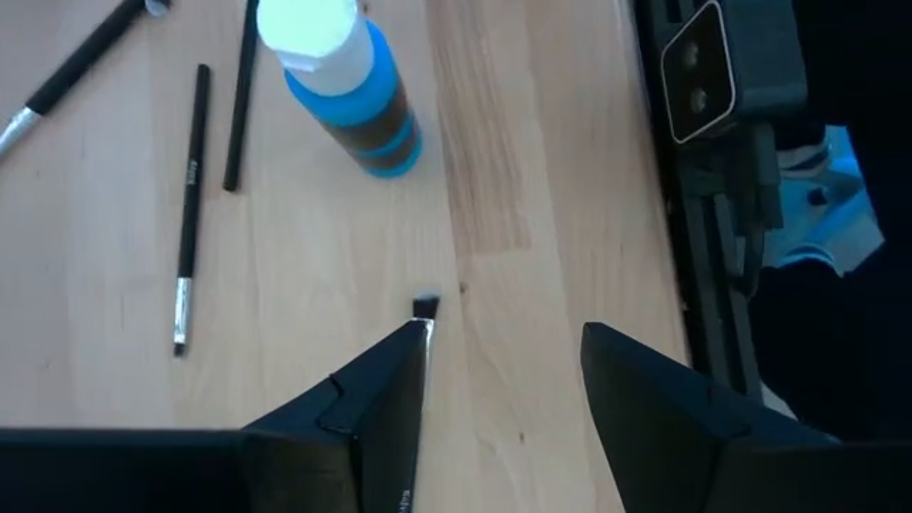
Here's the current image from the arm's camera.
<question>How far is the blue bottle located at (349, 86) from the end effector fingertips? Report lengths in mm. Roughly is fine. Tell me briefly.</question>
<answer>Roughly 86 mm.</answer>
<question>How much should the claw move across and up or down to aim at the black frame rail located at (713, 173)? Report lengths in mm. Roughly is fine. Tell me briefly.</question>
<answer>Approximately 98 mm to the right and 24 mm up.</answer>
<question>If we only count the gripper's forward direction, how far is the black frame rail located at (713, 173) from the fingertips? Report lengths in mm. Roughly is fine. Tell me briefly.</question>
<answer>About 102 mm, forward only.</answer>
